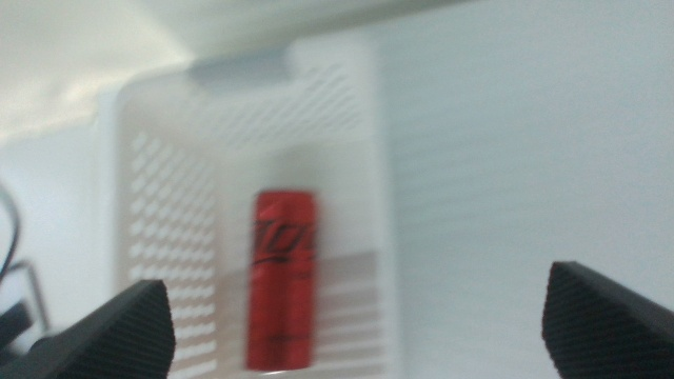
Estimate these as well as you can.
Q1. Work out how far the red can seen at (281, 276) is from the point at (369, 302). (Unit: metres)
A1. 0.090 metres.

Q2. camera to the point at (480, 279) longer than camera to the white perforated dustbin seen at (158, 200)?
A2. Yes.

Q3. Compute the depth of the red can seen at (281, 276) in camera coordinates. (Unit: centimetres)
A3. 36.3 centimetres.

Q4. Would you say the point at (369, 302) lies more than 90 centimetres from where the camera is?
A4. No.

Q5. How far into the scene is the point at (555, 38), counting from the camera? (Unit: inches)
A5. 17.1 inches.

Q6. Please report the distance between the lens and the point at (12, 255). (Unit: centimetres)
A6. 50.3 centimetres.

